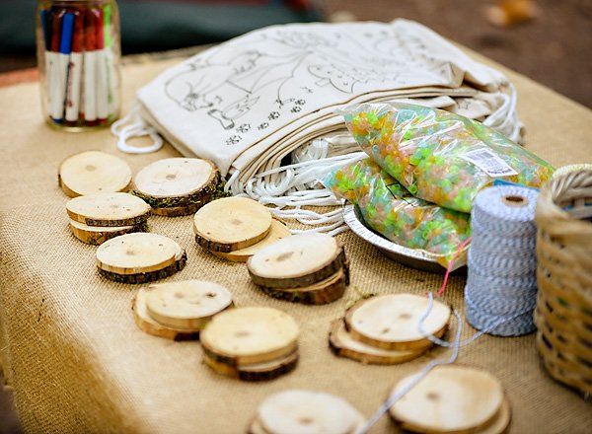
Tell me if the spool of blue and white twine would slide into a 1 inch opening without touching the sides. Return a boolean.

False

is the red marker @ column 101, row 68 over 0.9 inches wide
Return a boolean.

False

Ranking the spool of blue and white twine and the red marker @ column 101, row 68 by distance from the camera, which comes out farther?

The red marker

From end to end, how long is the wood slice @ column 396, row 321?

About 3.2 inches

If you stretched a string from the spool of blue and white twine @ column 502, row 260 straight to the blue marker @ column 62, row 67, how long would it be?

About 22.6 inches

Which one is less deep in the scene, the wood slice @ column 396, row 321 or the blue marker @ column 62, row 67?

The wood slice

